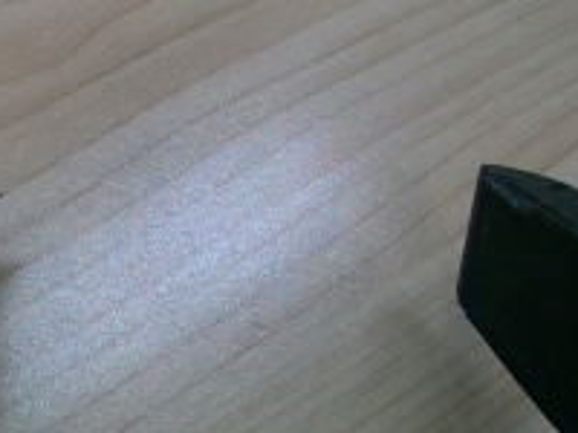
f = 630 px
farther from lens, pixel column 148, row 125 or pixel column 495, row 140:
Pixel column 495, row 140
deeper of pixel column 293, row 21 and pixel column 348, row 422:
Pixel column 293, row 21
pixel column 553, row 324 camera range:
0.09 m
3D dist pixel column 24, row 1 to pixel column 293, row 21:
0.06 m
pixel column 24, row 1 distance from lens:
0.12 m
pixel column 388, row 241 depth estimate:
0.12 m
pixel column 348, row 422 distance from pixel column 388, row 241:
0.03 m
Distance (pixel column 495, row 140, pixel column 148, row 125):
0.07 m
